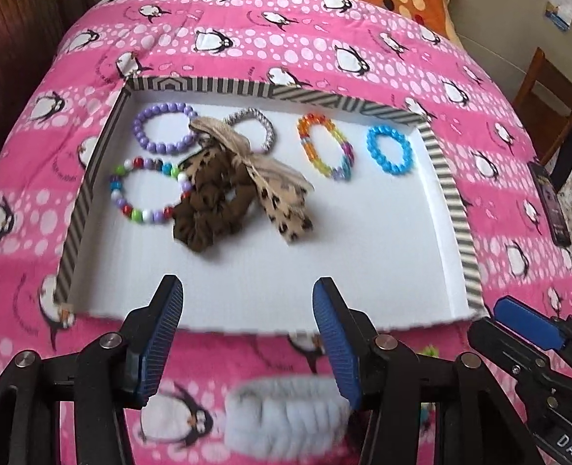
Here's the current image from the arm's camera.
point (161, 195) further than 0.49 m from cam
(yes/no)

No

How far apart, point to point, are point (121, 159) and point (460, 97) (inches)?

19.6 in

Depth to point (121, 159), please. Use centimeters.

23.4 cm

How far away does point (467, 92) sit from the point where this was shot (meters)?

0.415 m

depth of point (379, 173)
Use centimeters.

29.8 cm

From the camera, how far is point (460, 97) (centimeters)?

40.6 cm

